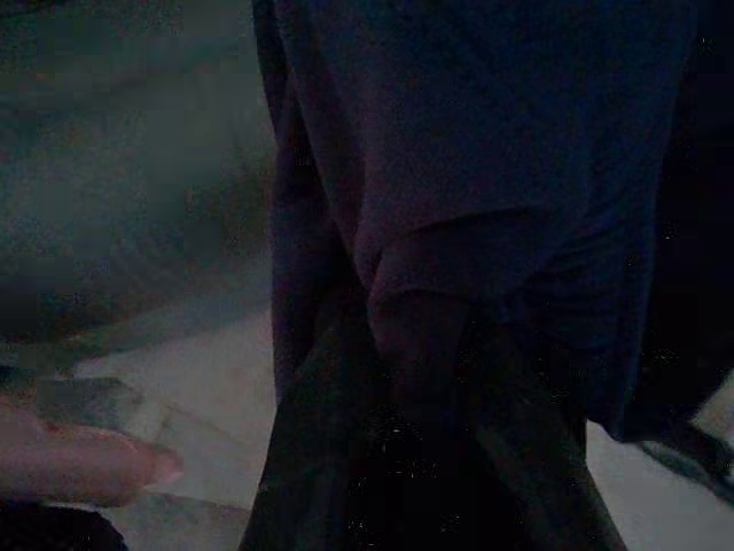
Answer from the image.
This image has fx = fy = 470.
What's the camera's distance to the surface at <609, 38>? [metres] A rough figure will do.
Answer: Approximately 0.06 m.
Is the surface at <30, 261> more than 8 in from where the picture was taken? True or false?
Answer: true
